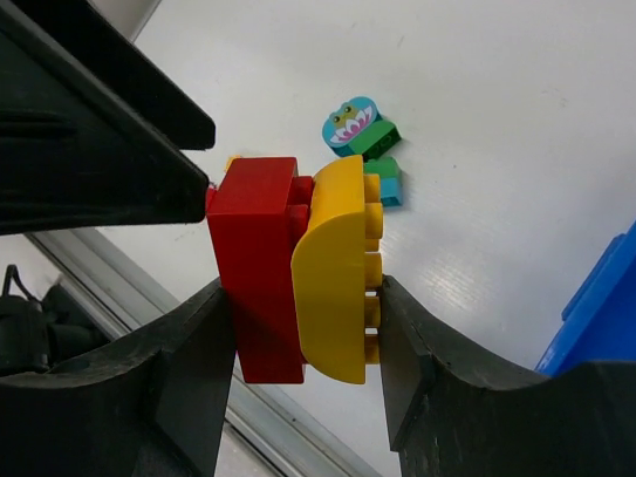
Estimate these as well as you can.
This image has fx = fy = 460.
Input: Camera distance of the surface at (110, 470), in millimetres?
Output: I'd say 65 mm.
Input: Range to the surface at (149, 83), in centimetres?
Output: That's 18.4 cm.
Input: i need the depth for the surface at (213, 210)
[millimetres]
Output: The depth is 115 mm.
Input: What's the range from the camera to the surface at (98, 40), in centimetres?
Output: 17.4 cm from the camera.
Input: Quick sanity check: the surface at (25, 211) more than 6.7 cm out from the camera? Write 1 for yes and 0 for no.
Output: 1
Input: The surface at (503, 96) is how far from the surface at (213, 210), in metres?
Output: Best guess: 0.414 m.
